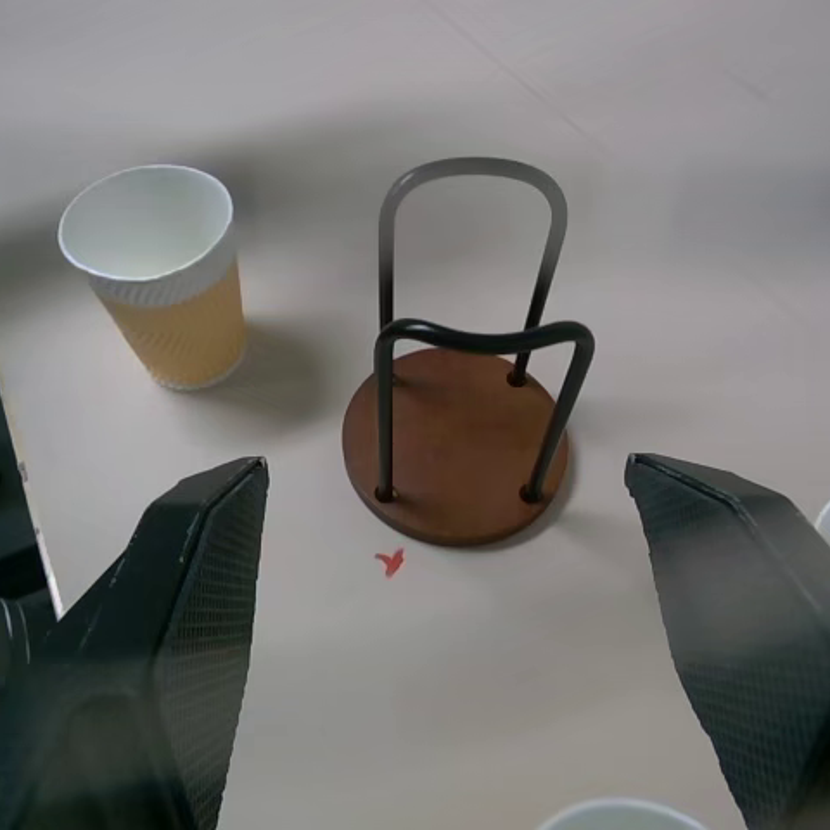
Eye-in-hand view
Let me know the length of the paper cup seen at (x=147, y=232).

approx. 10.1 cm

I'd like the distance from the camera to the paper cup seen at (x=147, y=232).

approx. 32.1 cm

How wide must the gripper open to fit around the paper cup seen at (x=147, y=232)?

approx. 6.4 cm

